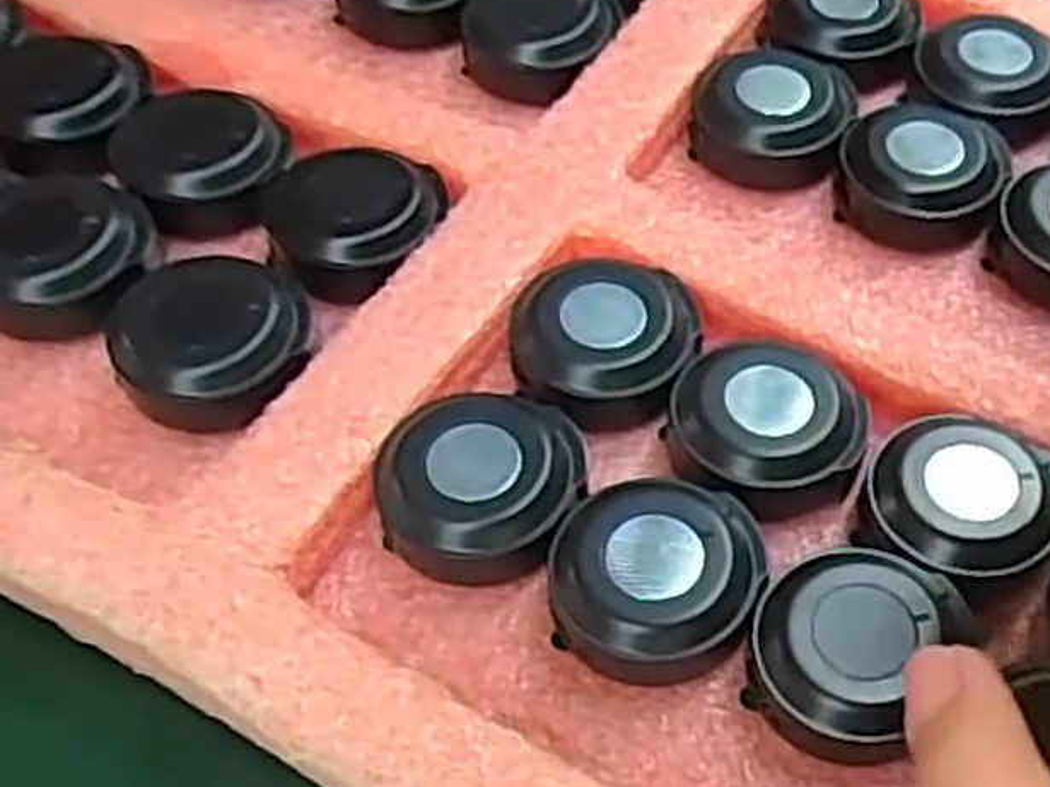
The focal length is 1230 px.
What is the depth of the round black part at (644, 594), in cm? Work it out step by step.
Endpoints: (548, 579), (767, 579)
Real size ≈ 3.2 cm
Size in the image = 767 - 548 = 219 px
Depth = focal length · real size / size in the image = 1230 · 3.2 / 219 = 18.0 cm
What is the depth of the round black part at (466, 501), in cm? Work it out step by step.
Endpoints: (372, 484), (588, 484)
Real size ≈ 3.2 cm
Size in the image = 588 - 372 = 216 px
Depth = focal length · real size / size in the image = 1230 · 3.2 / 216 = 18.2 cm
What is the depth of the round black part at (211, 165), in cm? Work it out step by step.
Endpoints: (107, 153), (292, 153)
Real size ≈ 3.3 cm
Size in the image = 292 - 107 = 185 px
Depth = focal length · real size / size in the image = 1230 · 3.3 / 185 = 21.9 cm
